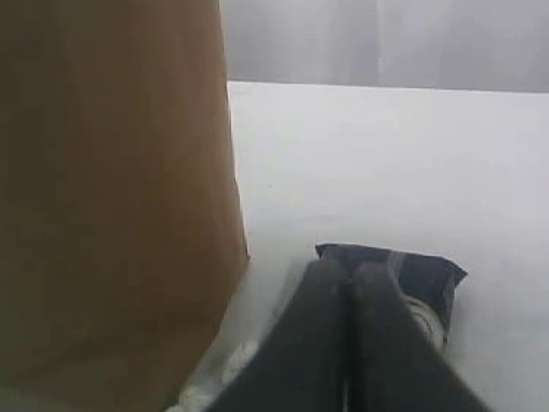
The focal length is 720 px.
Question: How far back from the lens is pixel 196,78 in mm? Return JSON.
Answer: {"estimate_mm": 351}

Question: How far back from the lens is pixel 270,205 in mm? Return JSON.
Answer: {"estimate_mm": 548}

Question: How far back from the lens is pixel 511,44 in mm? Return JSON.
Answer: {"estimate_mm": 753}

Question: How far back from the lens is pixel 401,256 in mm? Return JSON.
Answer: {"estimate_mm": 433}

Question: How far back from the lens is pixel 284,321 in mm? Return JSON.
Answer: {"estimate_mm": 97}

